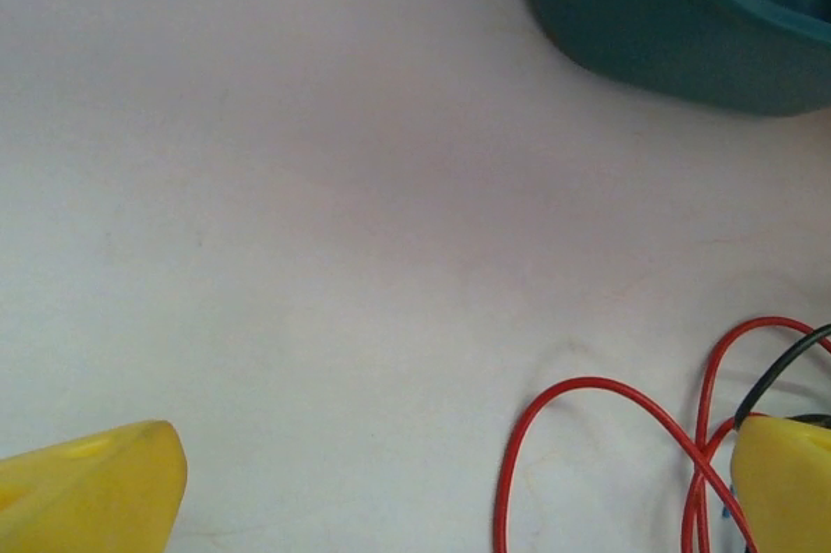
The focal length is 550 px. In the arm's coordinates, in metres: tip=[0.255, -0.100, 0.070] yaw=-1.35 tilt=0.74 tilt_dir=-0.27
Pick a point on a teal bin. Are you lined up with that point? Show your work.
Teal bin: pixel (746, 10)
Where the gripper would land if lowered straight down: (373, 413)
Offset right in the picture ~ 0.070 m
Offset up in the picture ~ 0.093 m
Picture right, in the arm's axes = (cos(yaw), sin(yaw)) = (cos(-1.35), sin(-1.35)) = (0.219, -0.976)
Picture up, in the arm's axes = (-sin(yaw), cos(yaw)) = (0.976, 0.219)
Move = offset right * picture right + offset up * picture up = 0.070 * (0.219, -0.976) + 0.093 * (0.976, 0.219) = (0.106, -0.048) m
New position = tip + move = (0.255, -0.100) + (0.106, -0.048) = (0.361, -0.148) m
Distance to move = sqrt(0.106**2 + (-0.048)**2) = 0.116 m
Lined up (within 0.02 m)? 0.116 >= 0.02, so no
